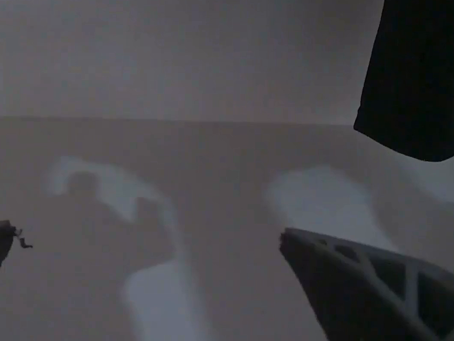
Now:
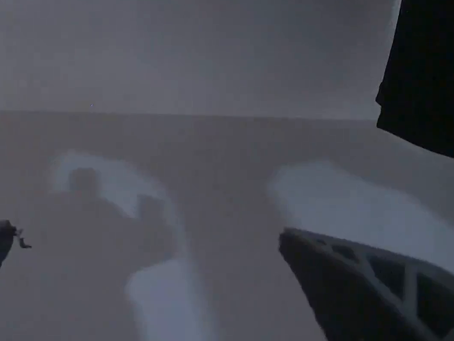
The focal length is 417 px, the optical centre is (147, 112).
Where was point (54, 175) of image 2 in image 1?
[52, 179]
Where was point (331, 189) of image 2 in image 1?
[328, 193]
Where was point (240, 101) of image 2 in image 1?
[238, 106]
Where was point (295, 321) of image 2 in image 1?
[291, 325]
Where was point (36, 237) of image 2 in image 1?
[36, 238]
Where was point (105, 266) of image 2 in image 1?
[102, 271]
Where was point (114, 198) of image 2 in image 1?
[112, 202]
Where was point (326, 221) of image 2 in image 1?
[322, 225]
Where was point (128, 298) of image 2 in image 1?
[125, 302]
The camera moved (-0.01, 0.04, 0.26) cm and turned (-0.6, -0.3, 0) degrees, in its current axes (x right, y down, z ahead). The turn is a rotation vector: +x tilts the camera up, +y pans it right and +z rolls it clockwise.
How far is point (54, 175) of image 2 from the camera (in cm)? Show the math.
In image 1: (52, 179)
Lens distortion: small
Corrected for the turn = (52, 179) rotated by (0.6, 0.3, 0) degrees = (54, 174)
Shift in y = 174 - 175 = -1 px, too small to triangulate
Estimated depth ≈ 51.0 cm
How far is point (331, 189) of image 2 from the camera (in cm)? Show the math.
In image 1: (328, 193)
Lens distortion: small
Corrected for the turn = (328, 193) rotated by (0.6, 0.3, 0) degrees = (330, 189)
Shift in x = 330 - 331 = -1 px, too small to triangulate
Estimated depth ≈ 50.2 cm
